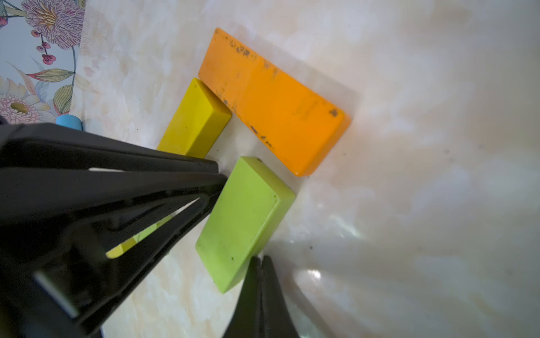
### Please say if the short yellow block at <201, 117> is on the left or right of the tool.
left

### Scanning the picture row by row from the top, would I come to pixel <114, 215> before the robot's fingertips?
yes

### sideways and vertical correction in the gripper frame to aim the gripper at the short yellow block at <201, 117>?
1.5 in left, 2.4 in up

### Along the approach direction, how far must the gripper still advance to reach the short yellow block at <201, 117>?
1.8 in

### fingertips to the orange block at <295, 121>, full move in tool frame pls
0.5 in right, 2.7 in up, 0.5 in forward

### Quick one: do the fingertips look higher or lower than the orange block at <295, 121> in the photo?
lower

